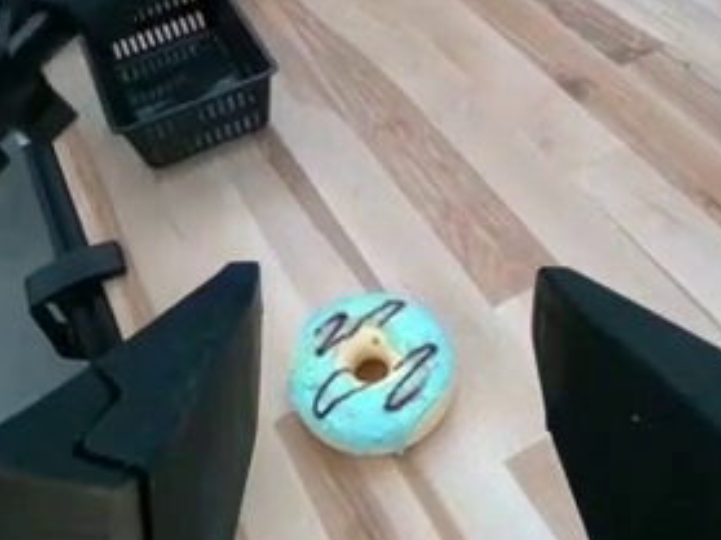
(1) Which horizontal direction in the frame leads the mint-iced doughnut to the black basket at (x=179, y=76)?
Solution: left
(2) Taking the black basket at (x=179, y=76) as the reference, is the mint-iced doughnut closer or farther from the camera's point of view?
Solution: closer
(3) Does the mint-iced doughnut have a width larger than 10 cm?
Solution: no
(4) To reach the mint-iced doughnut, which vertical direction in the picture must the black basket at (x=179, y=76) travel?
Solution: down
